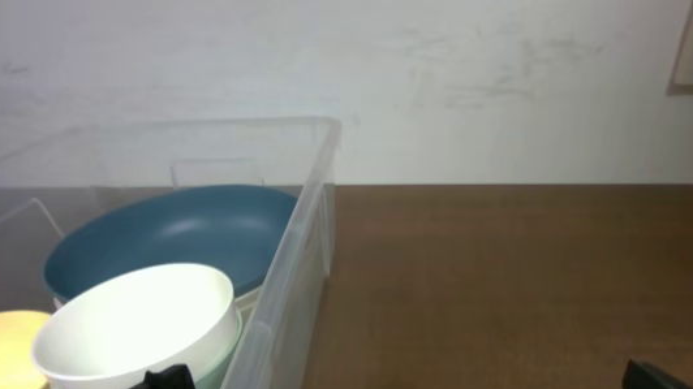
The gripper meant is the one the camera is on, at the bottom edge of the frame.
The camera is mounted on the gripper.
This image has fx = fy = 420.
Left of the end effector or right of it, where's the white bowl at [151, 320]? left
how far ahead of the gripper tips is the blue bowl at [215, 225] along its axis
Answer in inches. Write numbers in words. thirteen inches
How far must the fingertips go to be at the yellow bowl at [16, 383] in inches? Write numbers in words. ten inches
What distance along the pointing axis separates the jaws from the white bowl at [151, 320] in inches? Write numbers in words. four inches
